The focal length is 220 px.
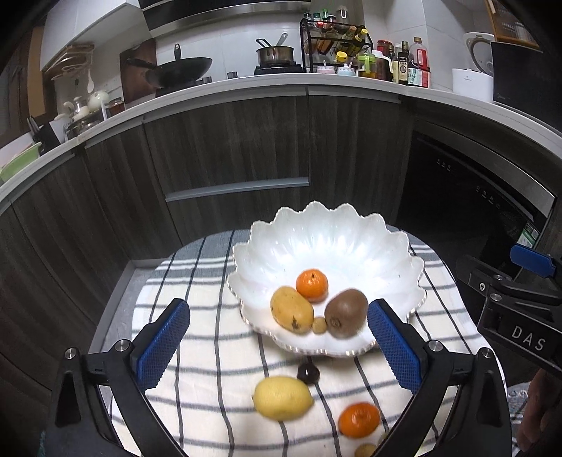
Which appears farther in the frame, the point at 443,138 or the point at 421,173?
the point at 421,173

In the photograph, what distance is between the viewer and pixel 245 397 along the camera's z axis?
210mm

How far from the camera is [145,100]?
3.030 ft

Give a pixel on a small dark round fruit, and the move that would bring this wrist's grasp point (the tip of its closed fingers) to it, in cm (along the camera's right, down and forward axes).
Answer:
[308,373], offset (3.5, 12.1, 8.5)

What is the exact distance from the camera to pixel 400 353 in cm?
6.9

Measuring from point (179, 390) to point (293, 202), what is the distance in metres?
0.75

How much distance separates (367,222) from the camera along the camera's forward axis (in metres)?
0.37

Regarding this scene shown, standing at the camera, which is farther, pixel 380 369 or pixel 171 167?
pixel 171 167

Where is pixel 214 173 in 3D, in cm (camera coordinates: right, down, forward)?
(-24.0, -24.5, 75.9)

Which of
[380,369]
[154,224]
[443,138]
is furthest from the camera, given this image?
[154,224]

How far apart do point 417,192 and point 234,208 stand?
2.381ft

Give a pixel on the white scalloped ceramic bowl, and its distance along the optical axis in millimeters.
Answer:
(351, 243), 382 millimeters

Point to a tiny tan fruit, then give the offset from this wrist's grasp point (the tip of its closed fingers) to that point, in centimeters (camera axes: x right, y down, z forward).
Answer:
(320, 325), offset (5.4, 7.6, 12.9)

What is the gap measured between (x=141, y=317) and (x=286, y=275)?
10.52 inches

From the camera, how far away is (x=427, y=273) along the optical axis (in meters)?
0.33

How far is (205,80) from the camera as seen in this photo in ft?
2.02

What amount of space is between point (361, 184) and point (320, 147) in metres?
0.24

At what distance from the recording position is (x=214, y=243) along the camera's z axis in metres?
0.45

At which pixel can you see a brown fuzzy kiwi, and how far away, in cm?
(346, 313), 23.7 cm

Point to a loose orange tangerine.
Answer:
[359, 420]

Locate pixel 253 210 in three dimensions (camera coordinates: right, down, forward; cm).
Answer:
(-10.1, -11.6, 86.2)

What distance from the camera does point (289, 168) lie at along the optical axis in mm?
766

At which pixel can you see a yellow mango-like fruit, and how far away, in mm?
[292,309], 261 mm
